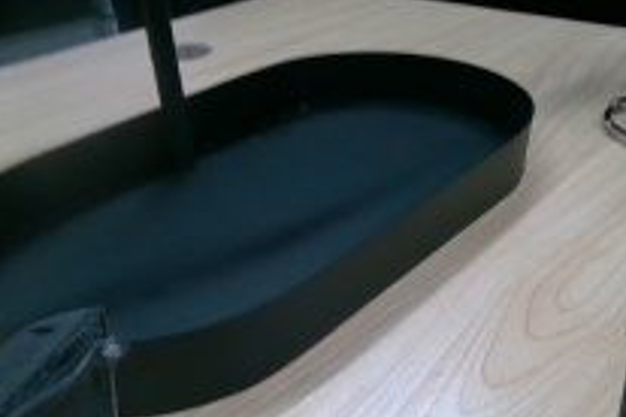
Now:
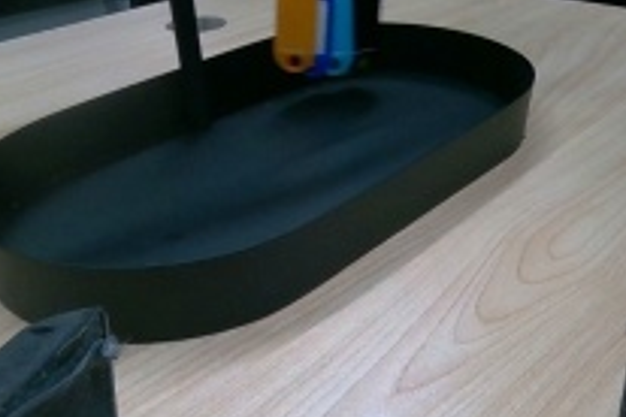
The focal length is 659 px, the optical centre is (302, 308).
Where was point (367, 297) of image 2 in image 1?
[364, 360]
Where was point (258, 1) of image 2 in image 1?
[245, 26]
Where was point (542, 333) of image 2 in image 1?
[556, 400]
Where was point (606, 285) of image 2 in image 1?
[621, 340]
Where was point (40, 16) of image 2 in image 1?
[27, 39]
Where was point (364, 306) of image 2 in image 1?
[361, 371]
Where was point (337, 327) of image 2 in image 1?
[332, 397]
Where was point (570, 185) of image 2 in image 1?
[575, 225]
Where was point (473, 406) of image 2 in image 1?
out of view
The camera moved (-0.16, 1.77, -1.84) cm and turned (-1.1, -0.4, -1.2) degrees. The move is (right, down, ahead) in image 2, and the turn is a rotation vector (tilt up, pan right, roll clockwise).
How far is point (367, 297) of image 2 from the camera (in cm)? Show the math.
Match in image 1: (364, 360)
Lens distortion: small
Without the rotation = (364, 360) rotated by (1.1, 0.4, 1.2) degrees = (368, 349)
Parallax in y = 349 - 297 = 52 px
Pixels from centre = 349 - 308 = 41 px
Depth = (focal length * move down - pixels from centre * move ahead) / parallax = (659 * 1.77 - 41 * (-1.84)) / 52 = (1166.43 - (-75.44)) / 52 = 1241.87 / 52 = 23.9 cm
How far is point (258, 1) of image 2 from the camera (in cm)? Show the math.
Match in image 1: (245, 26)
Lens distortion: small
Without the rotation = (245, 26) rotated by (1.1, 0.4, 1.2) degrees = (255, 10)
Parallax in y = 10 - 1 = 9 px, too small to triangulate
Depth ~ 59.1 cm
